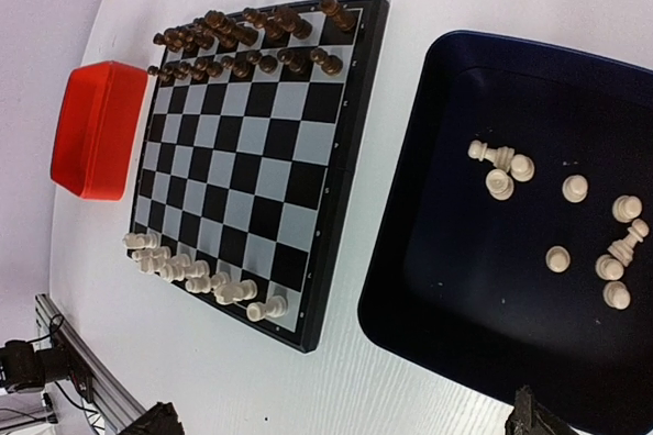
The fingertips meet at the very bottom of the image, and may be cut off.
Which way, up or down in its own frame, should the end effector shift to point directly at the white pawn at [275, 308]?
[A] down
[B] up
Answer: [A] down
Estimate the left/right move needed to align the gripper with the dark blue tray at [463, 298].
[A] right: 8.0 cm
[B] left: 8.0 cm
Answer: [A] right: 8.0 cm
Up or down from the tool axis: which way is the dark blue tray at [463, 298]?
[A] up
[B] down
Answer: [B] down
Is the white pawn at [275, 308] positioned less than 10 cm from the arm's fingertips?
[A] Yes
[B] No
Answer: [B] No
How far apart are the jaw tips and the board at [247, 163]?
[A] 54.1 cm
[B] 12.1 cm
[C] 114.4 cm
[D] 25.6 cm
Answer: [D] 25.6 cm
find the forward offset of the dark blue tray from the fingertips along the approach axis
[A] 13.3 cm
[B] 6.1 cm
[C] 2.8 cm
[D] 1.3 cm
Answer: [A] 13.3 cm
